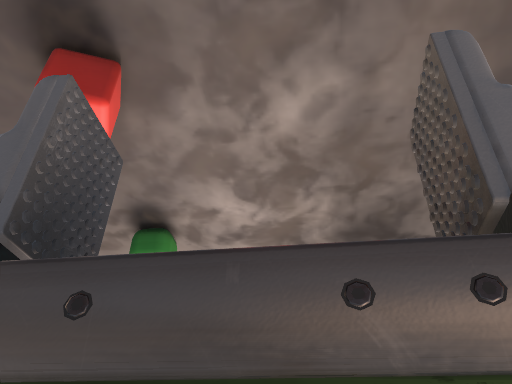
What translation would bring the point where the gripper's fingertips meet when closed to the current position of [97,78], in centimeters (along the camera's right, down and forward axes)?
(-7.5, -3.0, 8.1)

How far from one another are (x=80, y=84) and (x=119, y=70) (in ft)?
0.077

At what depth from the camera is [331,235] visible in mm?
355

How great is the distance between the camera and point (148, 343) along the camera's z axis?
0.206ft

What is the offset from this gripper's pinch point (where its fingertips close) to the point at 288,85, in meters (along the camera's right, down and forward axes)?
(0.019, -0.032, 0.105)

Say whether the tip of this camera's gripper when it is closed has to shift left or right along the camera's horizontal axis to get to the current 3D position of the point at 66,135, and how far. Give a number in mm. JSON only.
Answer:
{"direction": "left", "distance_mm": 49}

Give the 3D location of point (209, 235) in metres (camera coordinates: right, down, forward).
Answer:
(-0.039, 0.036, 0.359)

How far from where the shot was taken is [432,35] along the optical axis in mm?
107

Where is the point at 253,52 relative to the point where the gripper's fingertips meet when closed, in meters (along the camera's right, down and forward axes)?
(0.000, -0.045, 0.089)

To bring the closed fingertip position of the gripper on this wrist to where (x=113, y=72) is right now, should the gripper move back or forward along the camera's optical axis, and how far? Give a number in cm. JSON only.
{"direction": "forward", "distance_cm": 8.7}

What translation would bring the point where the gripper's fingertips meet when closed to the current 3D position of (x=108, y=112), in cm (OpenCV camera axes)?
(-7.0, -1.3, 8.1)

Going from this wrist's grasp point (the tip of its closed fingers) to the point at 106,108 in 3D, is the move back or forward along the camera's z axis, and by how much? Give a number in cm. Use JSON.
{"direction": "forward", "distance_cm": 7.7}

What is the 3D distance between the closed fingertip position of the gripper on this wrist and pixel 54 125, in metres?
0.054

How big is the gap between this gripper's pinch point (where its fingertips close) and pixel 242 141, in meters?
0.140

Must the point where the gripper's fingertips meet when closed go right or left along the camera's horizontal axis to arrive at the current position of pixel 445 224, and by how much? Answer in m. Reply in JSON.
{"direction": "right", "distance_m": 0.047}

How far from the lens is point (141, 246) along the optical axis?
1.096 feet

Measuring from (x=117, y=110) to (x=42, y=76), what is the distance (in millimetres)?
43

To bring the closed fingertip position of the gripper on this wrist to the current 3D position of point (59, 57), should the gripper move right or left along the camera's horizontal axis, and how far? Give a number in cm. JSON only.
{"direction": "left", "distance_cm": 9.4}

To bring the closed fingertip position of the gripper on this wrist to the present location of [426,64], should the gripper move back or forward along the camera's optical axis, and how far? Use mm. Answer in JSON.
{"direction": "back", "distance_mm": 18}

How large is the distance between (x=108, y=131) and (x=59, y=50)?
0.045 meters
